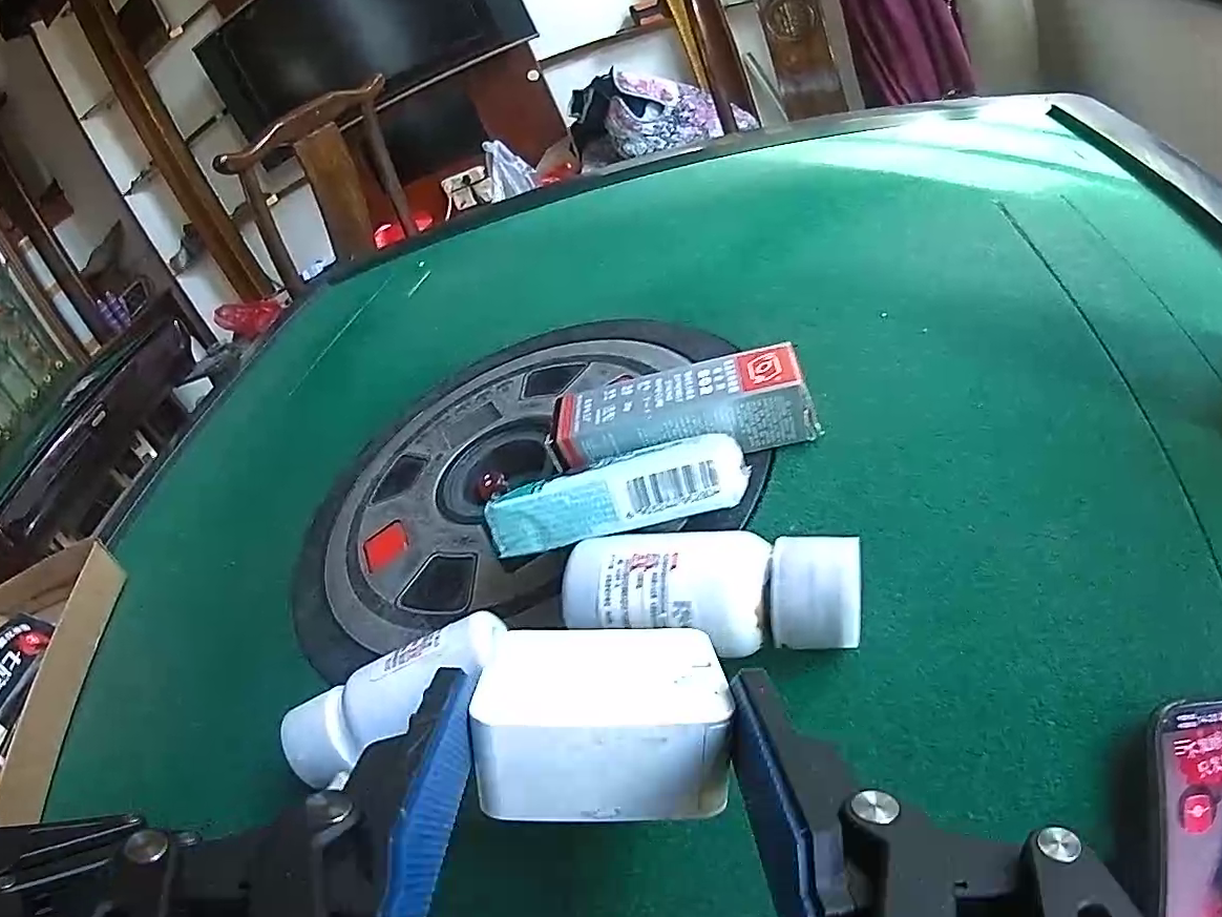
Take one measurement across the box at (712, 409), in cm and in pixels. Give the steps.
Real span ≈ 9.4 cm
Endpoints: (551, 443), (808, 389)
Span in the image = √((808 − 551)² + (443 − 389)²) = 263 px
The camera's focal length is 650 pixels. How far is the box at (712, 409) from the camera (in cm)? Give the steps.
Depth = focal length × real span ÷ span in the image = 650 × 9.4 ÷ 263 = 23.2 cm
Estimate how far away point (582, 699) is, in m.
0.115
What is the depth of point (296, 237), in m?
2.483
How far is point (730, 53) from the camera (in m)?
1.573
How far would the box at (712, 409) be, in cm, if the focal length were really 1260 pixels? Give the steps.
Depth = focal length × real span ÷ span in the image = 1260 × 9.4 ÷ 263 = 45.0 cm
